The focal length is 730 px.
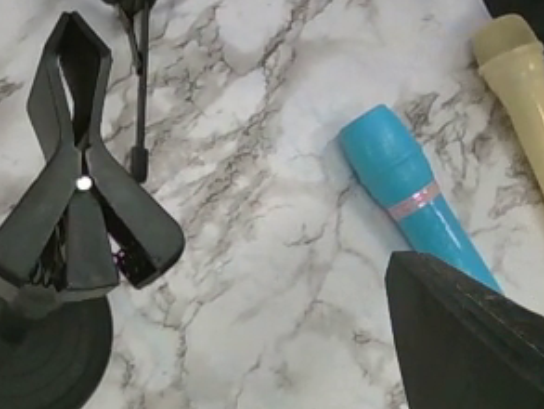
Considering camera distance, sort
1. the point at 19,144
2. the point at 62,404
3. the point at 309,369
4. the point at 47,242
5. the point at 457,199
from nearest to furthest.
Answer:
the point at 47,242, the point at 62,404, the point at 19,144, the point at 309,369, the point at 457,199

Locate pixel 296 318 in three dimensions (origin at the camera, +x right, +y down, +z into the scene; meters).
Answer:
(0.014, 0.070, 0.455)

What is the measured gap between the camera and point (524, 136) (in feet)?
1.870

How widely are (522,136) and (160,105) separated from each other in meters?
0.285

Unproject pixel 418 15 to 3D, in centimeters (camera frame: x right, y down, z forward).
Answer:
(11.5, -14.9, 58.1)

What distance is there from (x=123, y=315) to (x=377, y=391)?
168mm

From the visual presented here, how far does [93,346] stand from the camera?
0.386m

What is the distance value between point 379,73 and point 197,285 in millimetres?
222

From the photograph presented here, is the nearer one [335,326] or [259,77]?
[335,326]

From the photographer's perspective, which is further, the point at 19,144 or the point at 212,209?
the point at 212,209

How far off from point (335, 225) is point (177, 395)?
154 millimetres

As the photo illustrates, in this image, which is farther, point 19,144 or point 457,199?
point 457,199

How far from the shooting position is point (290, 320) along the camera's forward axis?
1.486ft

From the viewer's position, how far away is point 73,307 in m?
0.384

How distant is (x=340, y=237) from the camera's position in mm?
486

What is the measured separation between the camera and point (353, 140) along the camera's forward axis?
49.1 cm

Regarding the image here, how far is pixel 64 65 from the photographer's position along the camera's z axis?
0.194 m

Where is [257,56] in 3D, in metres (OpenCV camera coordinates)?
(-0.011, -0.103, 0.504)

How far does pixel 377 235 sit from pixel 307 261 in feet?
0.194

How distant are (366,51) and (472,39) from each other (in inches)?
3.99

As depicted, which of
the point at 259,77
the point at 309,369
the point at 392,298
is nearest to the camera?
the point at 392,298

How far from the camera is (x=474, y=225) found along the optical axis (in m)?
0.538

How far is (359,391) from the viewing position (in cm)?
45.8
